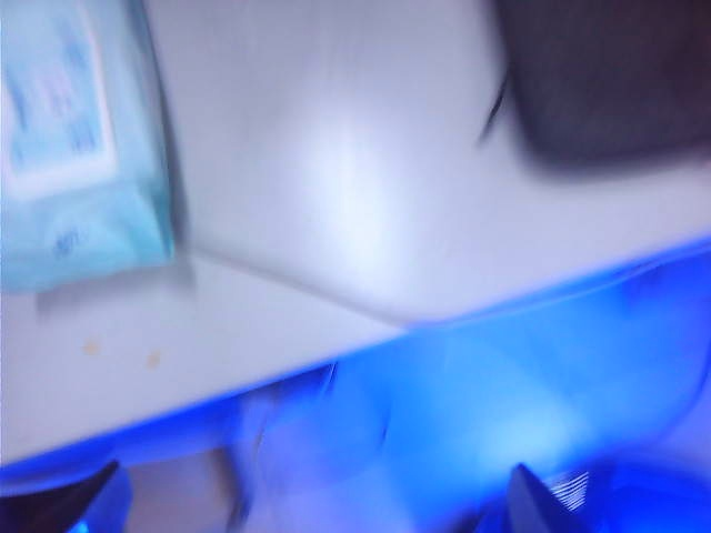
Input: What's the 3D distance the bag at (x=611, y=78) to pixel (x=624, y=148) in millimetres?
Output: 47 millimetres
Input: Quick one: depth of the bag at (x=611, y=78) in millimetres?
Output: 317 millimetres
Input: In this picture, how far from the camera is pixel (x=169, y=233) in millimetres?
Output: 327 millimetres
Input: how about pixel (x=439, y=183), is it farther than 200 millimetres from the camera
Return a boolean.
Output: true
Input: I'm wondering how far pixel (x=329, y=57) is from pixel (x=569, y=176). Use millimetres.
Output: 187 millimetres
Input: From where this photo was taken, how far away is pixel (x=631, y=46) in millimetres?
Output: 319 millimetres
